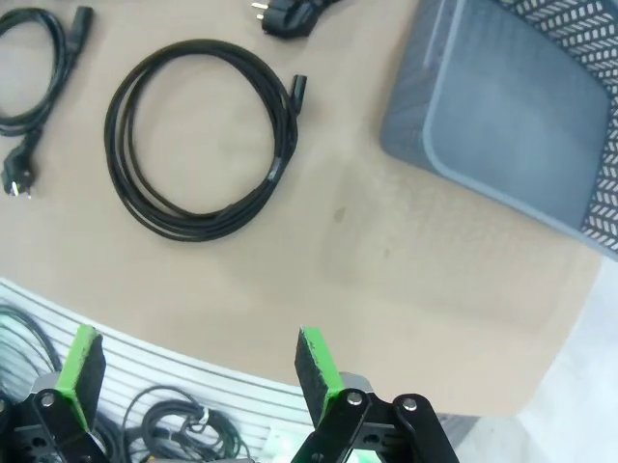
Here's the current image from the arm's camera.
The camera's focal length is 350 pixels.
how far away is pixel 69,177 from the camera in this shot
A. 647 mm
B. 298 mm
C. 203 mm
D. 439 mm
B
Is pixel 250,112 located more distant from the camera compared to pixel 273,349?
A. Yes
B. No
B
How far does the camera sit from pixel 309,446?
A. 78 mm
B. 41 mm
A
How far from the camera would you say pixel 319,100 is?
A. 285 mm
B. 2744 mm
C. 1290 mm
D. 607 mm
A
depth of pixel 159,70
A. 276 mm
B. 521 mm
A
